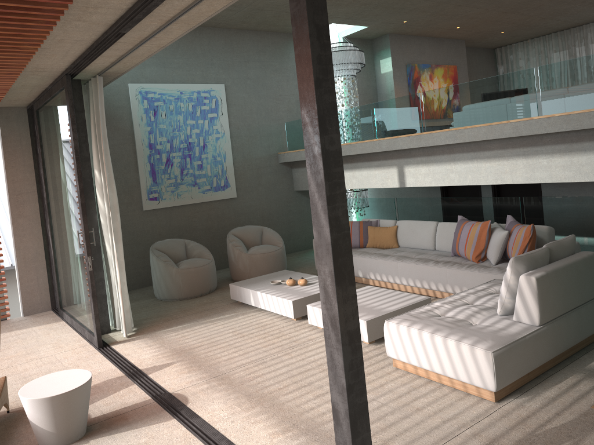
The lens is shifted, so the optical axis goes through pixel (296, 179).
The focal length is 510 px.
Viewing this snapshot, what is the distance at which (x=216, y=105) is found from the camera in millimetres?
9100

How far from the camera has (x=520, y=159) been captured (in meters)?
6.19

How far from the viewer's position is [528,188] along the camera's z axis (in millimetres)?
8061

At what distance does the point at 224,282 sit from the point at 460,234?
376cm

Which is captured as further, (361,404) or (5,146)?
(5,146)

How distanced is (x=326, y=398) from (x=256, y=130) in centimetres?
645

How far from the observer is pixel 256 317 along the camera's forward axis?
5945mm

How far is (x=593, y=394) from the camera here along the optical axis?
3.40 metres

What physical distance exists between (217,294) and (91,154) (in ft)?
8.52

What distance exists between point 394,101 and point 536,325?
14.7 ft

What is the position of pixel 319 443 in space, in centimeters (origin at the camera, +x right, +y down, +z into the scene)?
(14, 163, 317)

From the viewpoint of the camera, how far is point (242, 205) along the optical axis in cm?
936

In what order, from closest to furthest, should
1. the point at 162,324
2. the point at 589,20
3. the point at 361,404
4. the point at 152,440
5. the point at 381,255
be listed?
1. the point at 361,404
2. the point at 152,440
3. the point at 162,324
4. the point at 381,255
5. the point at 589,20

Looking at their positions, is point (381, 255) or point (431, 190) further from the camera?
point (431, 190)

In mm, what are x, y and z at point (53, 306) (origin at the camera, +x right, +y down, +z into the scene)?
(-3544, 1856, 7465)

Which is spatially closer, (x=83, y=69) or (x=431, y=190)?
(x=83, y=69)

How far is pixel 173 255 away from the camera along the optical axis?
7548 millimetres

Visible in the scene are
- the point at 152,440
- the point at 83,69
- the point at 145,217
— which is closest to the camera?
the point at 152,440

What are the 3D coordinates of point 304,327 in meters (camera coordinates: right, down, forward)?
(0.08, 1.56, 5.43)

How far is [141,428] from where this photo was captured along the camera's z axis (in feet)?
11.9

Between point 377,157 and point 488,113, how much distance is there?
6.97ft

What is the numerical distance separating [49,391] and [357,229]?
485 cm

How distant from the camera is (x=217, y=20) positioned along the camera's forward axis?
8.76 m
